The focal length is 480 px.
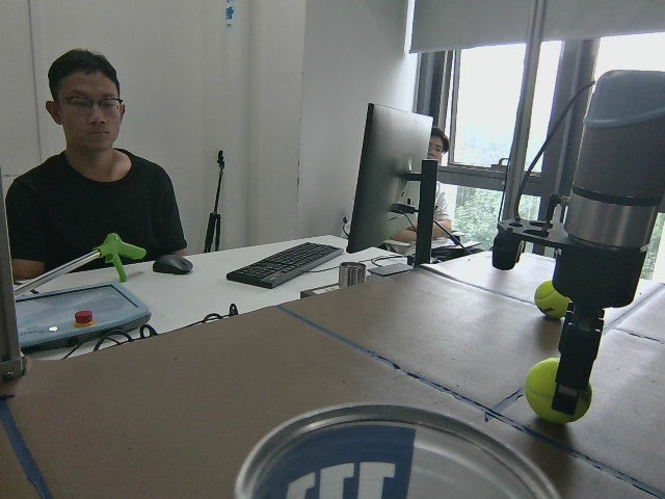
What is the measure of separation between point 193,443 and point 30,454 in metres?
0.141

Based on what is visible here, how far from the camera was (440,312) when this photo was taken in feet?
2.748

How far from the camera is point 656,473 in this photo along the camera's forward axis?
0.449 m

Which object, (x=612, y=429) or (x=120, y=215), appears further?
(x=120, y=215)

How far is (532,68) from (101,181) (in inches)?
45.44

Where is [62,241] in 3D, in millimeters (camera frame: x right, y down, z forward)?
(-695, -27, 1243)

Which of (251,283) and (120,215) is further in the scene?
(120,215)

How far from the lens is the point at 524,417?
532 mm

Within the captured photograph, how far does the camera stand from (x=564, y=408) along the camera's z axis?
0.481m

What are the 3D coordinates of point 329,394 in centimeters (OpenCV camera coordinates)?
(-0.4, 16.4, 55.6)

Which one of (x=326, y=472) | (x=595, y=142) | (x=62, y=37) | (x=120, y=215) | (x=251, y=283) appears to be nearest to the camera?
(x=595, y=142)

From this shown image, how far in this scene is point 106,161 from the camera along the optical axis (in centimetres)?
129.0

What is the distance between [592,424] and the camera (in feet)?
1.727

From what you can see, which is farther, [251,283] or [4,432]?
[251,283]

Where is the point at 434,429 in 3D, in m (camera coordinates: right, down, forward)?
(0.106, 0.185, 0.503)

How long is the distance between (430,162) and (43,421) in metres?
0.964

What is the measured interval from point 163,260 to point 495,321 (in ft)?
2.792

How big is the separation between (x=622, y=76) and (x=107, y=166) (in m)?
1.247

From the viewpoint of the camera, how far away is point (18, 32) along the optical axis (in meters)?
2.066

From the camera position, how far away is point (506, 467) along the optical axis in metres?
0.449

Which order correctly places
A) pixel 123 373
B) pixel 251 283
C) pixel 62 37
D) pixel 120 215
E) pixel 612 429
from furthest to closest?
pixel 62 37, pixel 120 215, pixel 251 283, pixel 123 373, pixel 612 429

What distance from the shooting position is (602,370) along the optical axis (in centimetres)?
65.4

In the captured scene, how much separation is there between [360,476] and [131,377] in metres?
0.300
